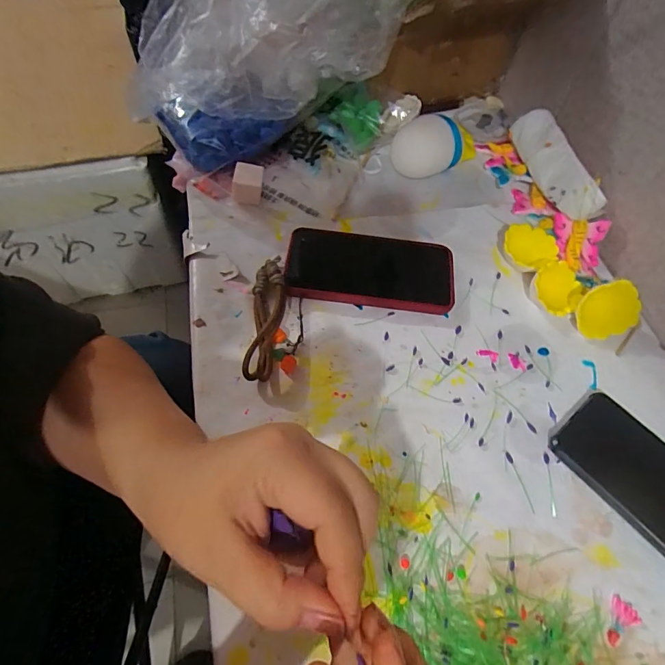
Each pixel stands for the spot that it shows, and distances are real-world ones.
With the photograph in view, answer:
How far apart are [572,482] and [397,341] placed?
0.594 ft

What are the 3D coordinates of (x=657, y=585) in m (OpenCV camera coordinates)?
(0.231, 0.180, 0.288)

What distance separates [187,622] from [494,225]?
80.6 centimetres

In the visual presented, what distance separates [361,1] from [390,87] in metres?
0.104

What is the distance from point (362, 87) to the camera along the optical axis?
0.502 meters

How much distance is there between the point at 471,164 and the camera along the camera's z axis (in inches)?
20.34

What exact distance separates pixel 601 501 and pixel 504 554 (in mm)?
93

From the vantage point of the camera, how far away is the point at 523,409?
35.3 centimetres

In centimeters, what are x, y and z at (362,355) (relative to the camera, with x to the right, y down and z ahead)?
(2.8, 2.1, 36.7)

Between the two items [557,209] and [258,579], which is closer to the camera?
[258,579]

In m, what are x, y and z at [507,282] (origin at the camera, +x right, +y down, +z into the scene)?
(0.185, -0.053, 0.427)

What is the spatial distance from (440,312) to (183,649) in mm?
707

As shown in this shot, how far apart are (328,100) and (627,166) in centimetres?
34.4

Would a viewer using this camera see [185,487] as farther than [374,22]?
No

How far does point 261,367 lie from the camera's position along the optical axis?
33.4 centimetres

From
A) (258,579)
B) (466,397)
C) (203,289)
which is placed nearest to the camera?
(258,579)

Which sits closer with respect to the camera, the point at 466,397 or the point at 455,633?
the point at 455,633

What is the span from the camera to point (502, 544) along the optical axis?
0.296 m

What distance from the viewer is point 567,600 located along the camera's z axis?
27.9 centimetres

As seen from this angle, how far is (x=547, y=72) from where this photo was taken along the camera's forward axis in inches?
19.65

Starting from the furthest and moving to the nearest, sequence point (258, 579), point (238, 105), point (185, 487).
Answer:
point (238, 105) → point (185, 487) → point (258, 579)

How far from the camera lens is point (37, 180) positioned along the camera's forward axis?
0.709 meters

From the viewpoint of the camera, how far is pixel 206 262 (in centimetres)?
40.5
